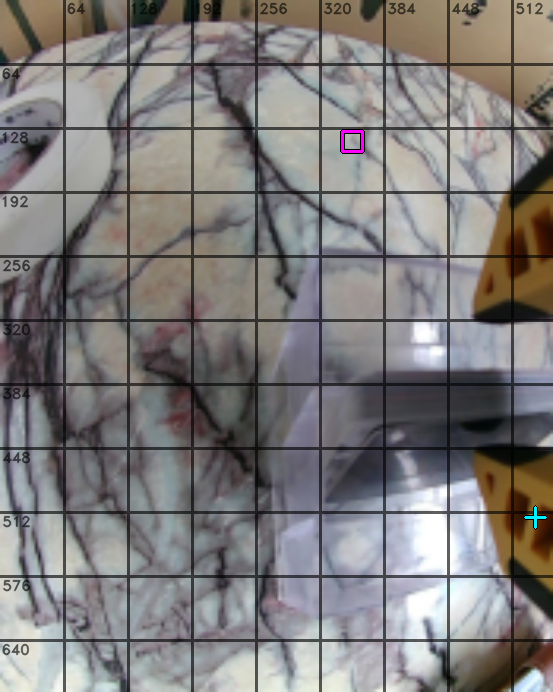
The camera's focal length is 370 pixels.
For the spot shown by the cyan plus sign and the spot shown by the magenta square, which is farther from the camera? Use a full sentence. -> Depth comparison of the spot shown by the cyan plus sign and the spot shown by the magenta square: the farther is the spot shown by the magenta square.
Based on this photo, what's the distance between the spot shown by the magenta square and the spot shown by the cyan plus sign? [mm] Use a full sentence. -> The 3D distance between the spot shown by the magenta square and the spot shown by the cyan plus sign comes to 200 millimeters.
